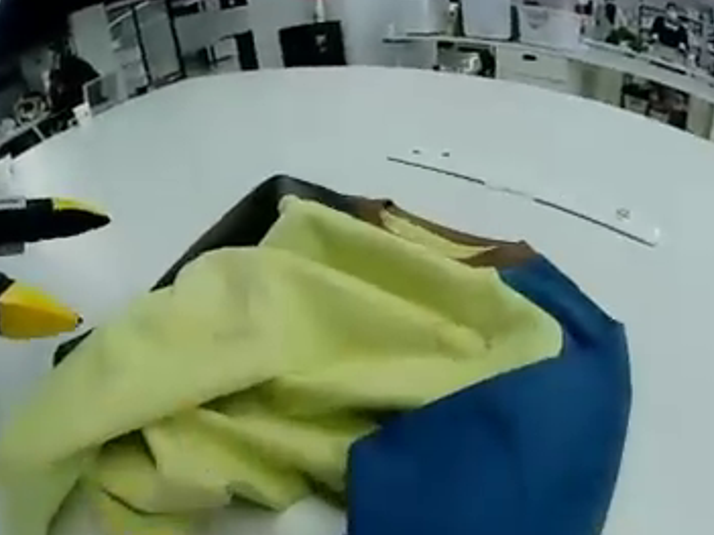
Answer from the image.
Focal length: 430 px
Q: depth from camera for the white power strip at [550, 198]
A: Its depth is about 374 mm.
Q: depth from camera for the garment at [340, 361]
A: Its depth is about 212 mm.
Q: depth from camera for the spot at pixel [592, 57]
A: Its depth is about 1790 mm.
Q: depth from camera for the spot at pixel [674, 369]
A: Its depth is about 201 mm.
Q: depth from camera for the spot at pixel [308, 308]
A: Its depth is about 226 mm.
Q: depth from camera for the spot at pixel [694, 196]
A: Its depth is about 387 mm.
